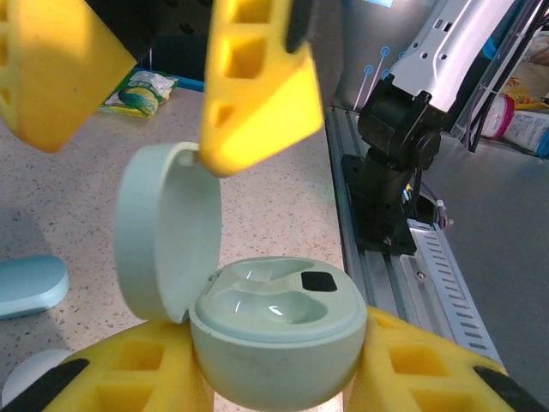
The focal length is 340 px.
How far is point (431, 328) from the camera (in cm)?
30.7
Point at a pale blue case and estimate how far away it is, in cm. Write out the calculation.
Location: (30, 287)
Edge pixels: (28, 257), (36, 312)
Size in pixels = √((36 - 28)² + (312 - 257)²) = 56 px
Actual size ≈ 4.2 cm
Distance = focal length · actual size / size in pixels = 340 · 4.2 / 56 = 25.5 cm
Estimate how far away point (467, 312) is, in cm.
33.2
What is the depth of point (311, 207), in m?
0.414
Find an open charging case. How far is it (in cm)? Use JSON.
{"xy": [274, 339], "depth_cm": 5.8}
